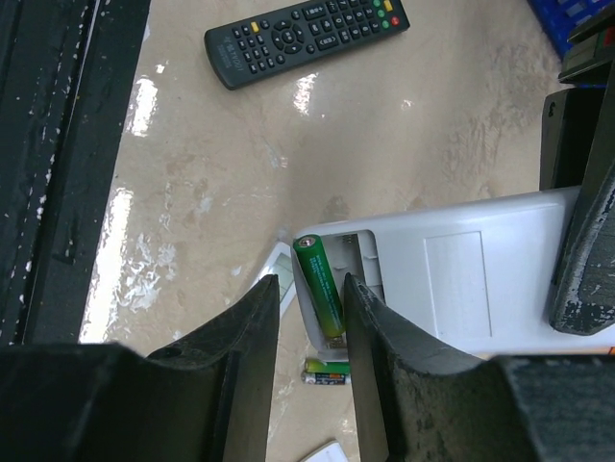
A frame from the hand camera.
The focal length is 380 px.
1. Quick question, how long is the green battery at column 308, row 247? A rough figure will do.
4cm
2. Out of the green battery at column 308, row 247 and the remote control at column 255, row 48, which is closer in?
The green battery
